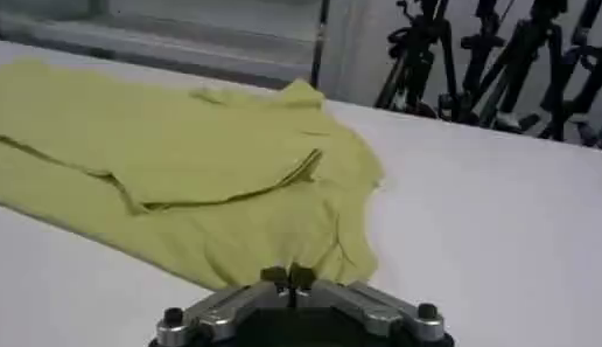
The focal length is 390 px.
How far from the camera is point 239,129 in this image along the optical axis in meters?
0.435

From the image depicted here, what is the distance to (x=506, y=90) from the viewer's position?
108.9cm

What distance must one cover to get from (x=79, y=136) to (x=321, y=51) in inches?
24.66

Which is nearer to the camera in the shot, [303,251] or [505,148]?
[303,251]

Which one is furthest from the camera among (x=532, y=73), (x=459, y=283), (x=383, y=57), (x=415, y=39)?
(x=383, y=57)

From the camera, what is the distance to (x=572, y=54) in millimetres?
1101

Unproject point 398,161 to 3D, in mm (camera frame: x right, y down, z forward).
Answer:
(101, -12, 412)

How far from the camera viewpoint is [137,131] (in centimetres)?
40.0

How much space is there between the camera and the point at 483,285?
0.815 ft

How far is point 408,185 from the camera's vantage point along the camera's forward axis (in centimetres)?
36.4

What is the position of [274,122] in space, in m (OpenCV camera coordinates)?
(-0.033, -0.061, 0.471)

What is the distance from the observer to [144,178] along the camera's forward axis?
31.5 cm

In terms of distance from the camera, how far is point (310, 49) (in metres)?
1.240

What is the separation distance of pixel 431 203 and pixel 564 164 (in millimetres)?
237

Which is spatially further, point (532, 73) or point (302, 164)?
point (532, 73)

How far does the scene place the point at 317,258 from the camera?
256 mm

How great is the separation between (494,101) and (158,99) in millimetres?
906

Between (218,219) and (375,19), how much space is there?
1.314 meters

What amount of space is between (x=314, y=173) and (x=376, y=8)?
1217mm

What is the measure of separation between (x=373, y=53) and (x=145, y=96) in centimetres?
111.6

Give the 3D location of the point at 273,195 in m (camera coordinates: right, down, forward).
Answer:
(-0.023, 0.019, 0.319)

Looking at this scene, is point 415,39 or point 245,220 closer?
point 245,220

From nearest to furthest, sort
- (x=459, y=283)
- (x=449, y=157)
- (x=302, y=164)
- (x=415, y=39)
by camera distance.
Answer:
1. (x=459, y=283)
2. (x=302, y=164)
3. (x=449, y=157)
4. (x=415, y=39)
